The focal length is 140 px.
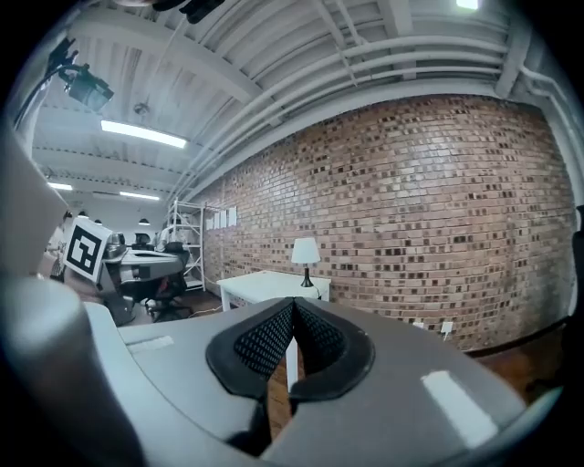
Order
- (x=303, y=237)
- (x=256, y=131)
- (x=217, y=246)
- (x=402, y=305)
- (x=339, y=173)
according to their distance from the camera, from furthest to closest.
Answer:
(x=217, y=246)
(x=256, y=131)
(x=303, y=237)
(x=339, y=173)
(x=402, y=305)

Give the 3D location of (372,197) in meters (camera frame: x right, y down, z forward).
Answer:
(0.633, -0.262, 1.001)

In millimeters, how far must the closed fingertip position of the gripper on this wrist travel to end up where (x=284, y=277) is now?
1217

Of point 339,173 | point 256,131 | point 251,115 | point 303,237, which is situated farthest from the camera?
point 256,131

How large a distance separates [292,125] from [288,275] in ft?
5.875

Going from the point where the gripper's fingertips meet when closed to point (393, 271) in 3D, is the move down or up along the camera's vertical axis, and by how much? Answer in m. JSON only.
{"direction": "down", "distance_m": 0.258}

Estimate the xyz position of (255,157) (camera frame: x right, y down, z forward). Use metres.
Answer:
(-0.553, -1.067, 1.843)

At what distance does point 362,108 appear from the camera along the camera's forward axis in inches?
40.60

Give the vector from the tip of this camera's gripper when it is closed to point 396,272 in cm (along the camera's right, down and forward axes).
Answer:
(77.8, 26.4, 76.5)

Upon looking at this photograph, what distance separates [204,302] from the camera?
2036 mm

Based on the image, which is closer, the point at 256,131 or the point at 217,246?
the point at 256,131

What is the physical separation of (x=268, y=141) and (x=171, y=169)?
3.056 metres

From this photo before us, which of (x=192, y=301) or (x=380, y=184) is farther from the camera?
(x=192, y=301)

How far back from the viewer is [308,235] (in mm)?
1300

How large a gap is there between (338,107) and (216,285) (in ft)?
10.670

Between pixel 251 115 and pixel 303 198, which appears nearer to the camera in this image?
pixel 303 198

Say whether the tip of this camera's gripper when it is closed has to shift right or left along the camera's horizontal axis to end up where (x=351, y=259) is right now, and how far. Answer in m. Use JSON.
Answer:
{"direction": "right", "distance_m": 0.484}

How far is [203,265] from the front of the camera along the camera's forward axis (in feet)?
8.643

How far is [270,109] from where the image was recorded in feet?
4.051

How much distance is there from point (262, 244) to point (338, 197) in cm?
102.7

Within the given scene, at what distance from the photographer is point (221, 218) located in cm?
225.1

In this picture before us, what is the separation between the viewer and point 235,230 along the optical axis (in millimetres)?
1974

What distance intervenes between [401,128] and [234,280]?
202.1 centimetres

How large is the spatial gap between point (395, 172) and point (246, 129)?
1882 mm

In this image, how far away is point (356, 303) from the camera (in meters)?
1.015

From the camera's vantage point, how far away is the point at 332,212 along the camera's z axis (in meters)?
1.183

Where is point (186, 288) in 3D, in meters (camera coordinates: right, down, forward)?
(-1.552, 0.850, 1.613)
